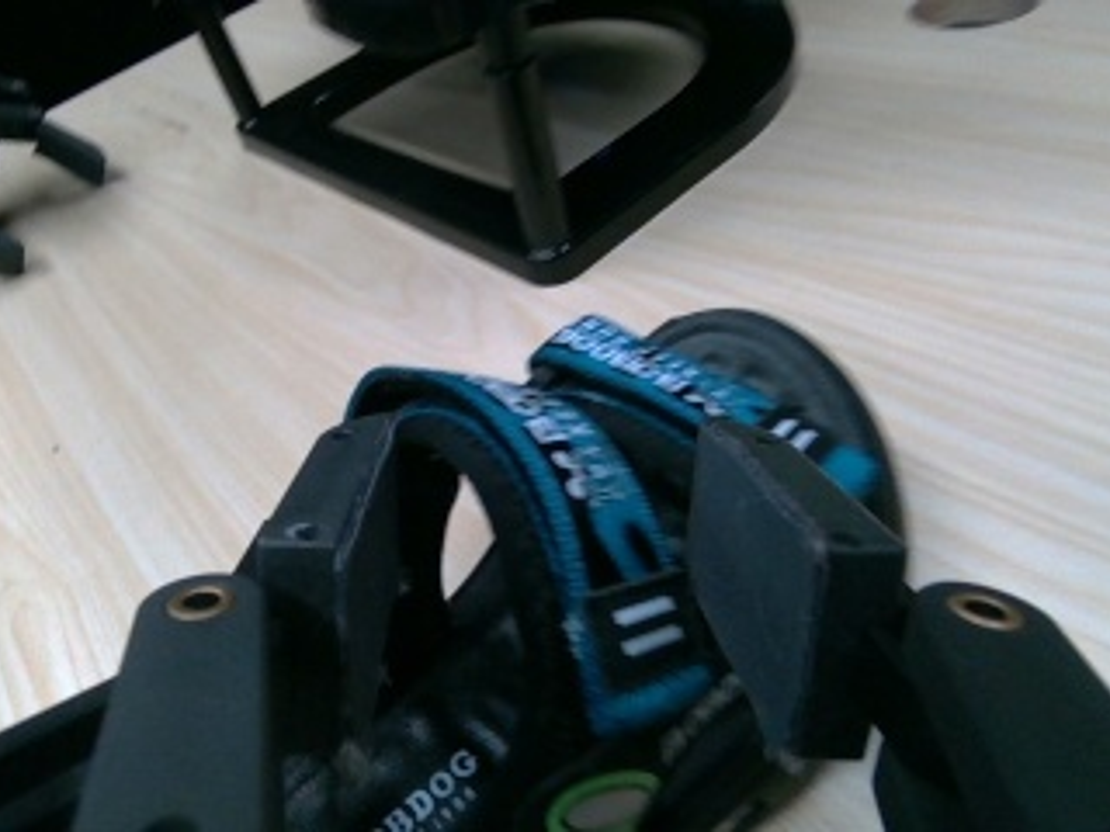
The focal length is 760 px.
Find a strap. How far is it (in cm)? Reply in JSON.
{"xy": [612, 566], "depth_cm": 9.9}
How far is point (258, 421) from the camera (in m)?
0.261
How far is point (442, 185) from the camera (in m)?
0.311
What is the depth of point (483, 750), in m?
0.119
